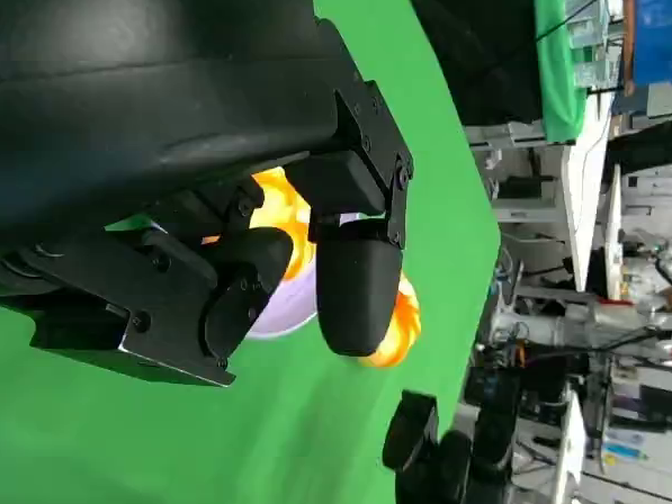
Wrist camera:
How far does the surface at <546, 159> lie from the point of view of this shot? Answer in a sentence.
The surface at <546, 159> sits about 377.5cm away.
Looking at this photo, what's the depth of the surface at <489, 162>? Answer in a sentence.
Its depth is about 290.9cm.
Straight-line distance, the surface at <302, 426> to the surface at <236, 482>? Answer in a sentence.
I'd say 7.6cm.
Which is further off, the surface at <505, 38> or the surface at <106, 493>? Tell me briefly.
Farther: the surface at <505, 38>
the depth at the surface at <588, 190>? Tell me briefly.
139.7cm, roughly.
How far back from the lens is the surface at <302, 426>? Answer in a sentence.
The depth is 38.4cm.
Checking: how far is the surface at <236, 482> from my camera right now? Tell me briefly.
Depth: 32.6cm.
